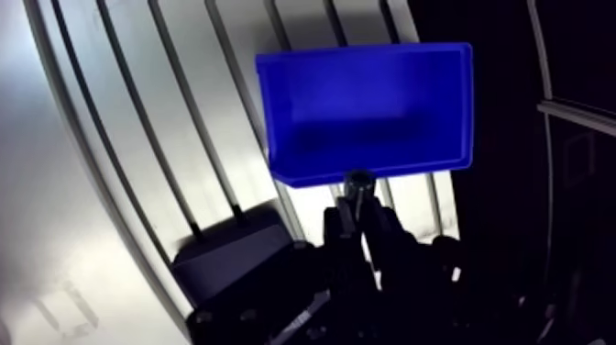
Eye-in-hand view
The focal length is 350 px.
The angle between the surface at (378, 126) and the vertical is 87°.
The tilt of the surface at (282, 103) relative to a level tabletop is 61°.
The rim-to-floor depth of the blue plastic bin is 0.073 m.
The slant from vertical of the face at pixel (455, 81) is 2°.
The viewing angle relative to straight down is 19°.
